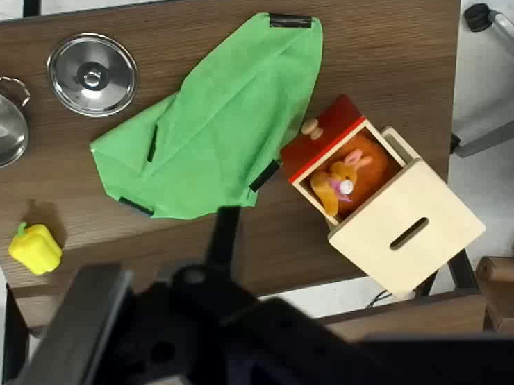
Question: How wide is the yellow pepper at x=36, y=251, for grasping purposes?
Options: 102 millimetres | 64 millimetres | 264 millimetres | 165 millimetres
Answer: 64 millimetres

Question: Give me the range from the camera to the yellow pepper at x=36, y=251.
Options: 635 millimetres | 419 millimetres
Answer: 635 millimetres

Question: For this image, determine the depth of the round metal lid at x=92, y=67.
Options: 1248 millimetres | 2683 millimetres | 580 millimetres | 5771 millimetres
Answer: 580 millimetres

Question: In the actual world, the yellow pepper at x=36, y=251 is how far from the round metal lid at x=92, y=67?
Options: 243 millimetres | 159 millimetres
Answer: 243 millimetres

